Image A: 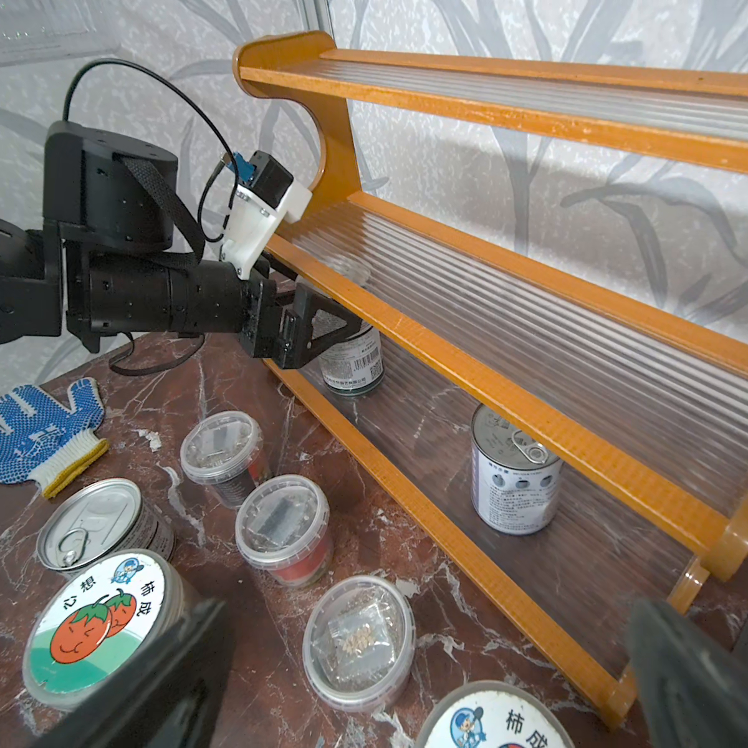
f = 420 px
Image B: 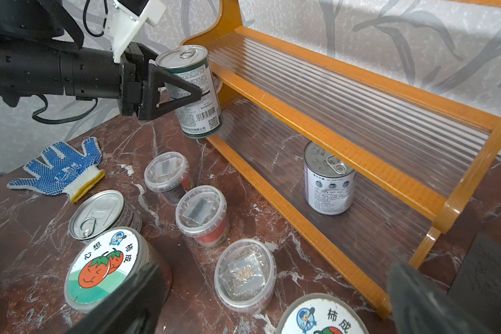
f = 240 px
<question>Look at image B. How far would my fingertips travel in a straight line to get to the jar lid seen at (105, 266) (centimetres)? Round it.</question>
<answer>27 centimeters</answer>
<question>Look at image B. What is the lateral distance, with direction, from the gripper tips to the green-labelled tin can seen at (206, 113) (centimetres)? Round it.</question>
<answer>11 centimeters to the left</answer>
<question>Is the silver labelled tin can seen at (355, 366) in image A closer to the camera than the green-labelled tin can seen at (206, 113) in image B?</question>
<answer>no</answer>
